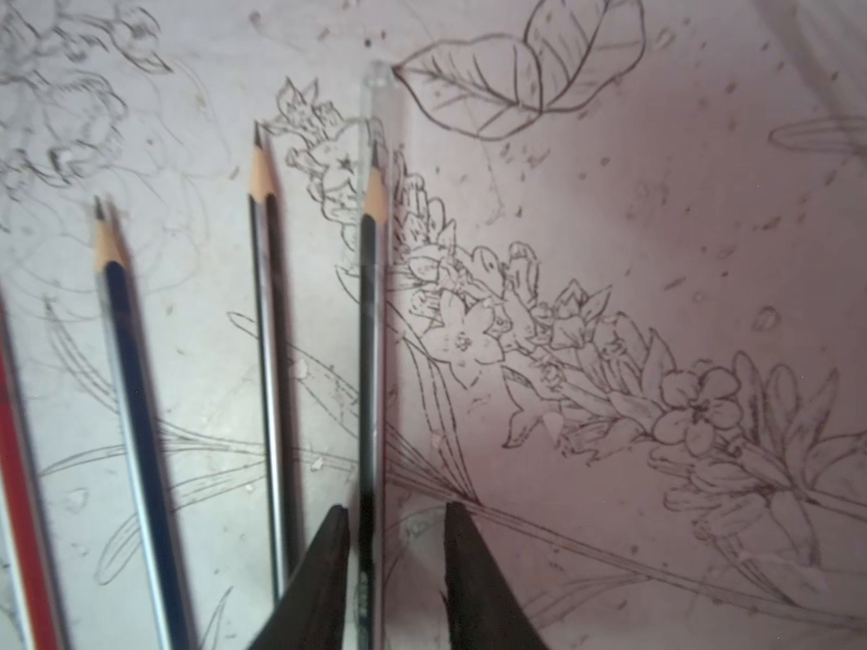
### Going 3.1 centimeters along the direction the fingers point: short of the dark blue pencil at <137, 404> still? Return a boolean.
false

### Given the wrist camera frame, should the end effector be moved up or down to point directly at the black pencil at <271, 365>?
up

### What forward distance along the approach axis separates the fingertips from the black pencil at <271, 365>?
2.1 centimeters

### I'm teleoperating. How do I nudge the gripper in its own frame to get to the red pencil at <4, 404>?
11.3 centimeters left; 2.0 centimeters up; 2.0 centimeters forward

